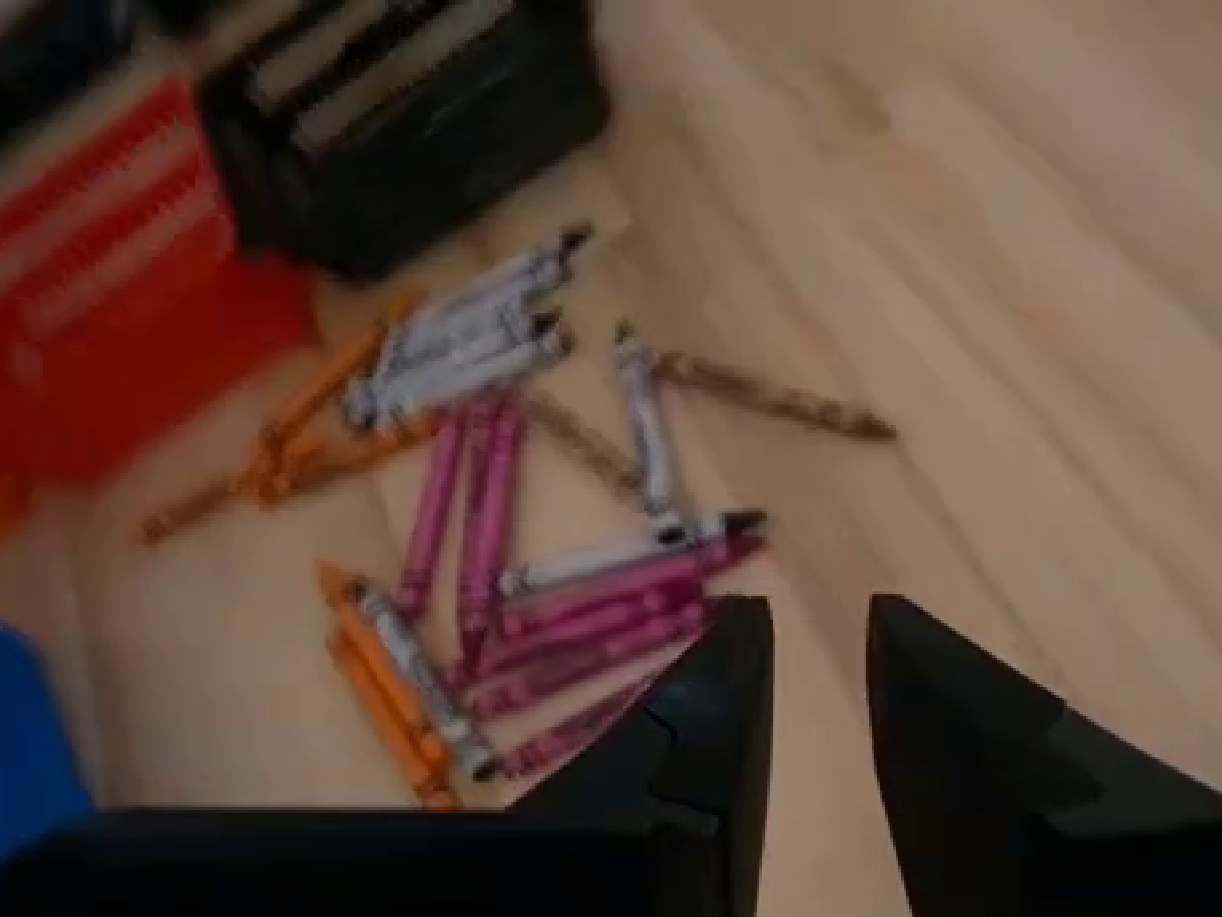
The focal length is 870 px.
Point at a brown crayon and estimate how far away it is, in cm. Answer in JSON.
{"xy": [763, 397], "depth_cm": 28.3}
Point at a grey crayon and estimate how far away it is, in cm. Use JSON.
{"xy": [453, 725], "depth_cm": 27.1}
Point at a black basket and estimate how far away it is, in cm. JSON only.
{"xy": [351, 188], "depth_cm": 32.4}
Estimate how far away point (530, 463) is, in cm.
30.5
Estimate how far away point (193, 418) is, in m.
0.363
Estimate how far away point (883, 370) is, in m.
0.278
